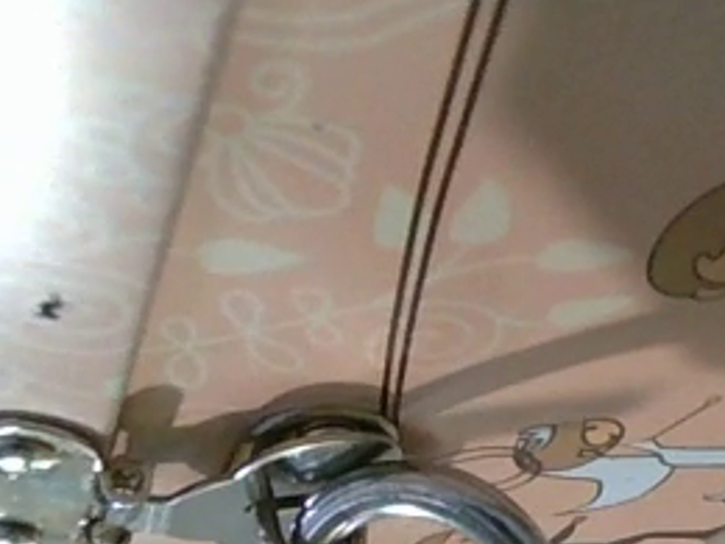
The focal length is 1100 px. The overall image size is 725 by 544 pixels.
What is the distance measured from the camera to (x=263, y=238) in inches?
2.81

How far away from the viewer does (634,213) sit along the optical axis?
7.0 cm

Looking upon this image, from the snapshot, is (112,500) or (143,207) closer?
(143,207)

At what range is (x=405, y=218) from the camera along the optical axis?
2.78 inches

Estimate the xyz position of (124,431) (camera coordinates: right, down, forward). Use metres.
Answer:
(-0.019, 0.013, 0.090)

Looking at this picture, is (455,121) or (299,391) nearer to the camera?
(455,121)

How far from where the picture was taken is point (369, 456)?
90mm

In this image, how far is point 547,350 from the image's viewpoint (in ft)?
0.28

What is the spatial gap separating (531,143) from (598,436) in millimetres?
40

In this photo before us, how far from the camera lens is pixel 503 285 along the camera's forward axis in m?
0.08

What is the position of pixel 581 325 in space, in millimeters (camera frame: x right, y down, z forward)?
(16, 4, 81)

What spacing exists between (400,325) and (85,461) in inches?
1.12

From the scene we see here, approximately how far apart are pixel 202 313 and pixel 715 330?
38mm

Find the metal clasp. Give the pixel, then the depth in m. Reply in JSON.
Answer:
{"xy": [9, 489], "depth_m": 0.092}

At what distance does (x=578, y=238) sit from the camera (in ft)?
0.24

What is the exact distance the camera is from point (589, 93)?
2.44 inches
